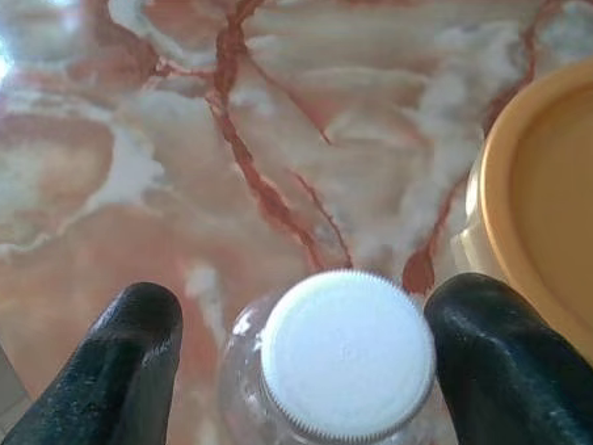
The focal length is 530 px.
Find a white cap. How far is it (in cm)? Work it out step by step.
Position in the image: (347, 339)
Edges: (261, 356), (433, 356)
Apparent span = 433 - 261 = 172 px
Real span ~ 2.6 cm
Distance from the camera = focal length * real span / apparent span = 530 * 2.6 / 172 = 8.0 cm
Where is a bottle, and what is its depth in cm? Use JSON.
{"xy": [328, 364], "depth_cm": 8.2}
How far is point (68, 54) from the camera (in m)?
0.275
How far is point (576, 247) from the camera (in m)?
0.177
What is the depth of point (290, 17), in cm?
27.8
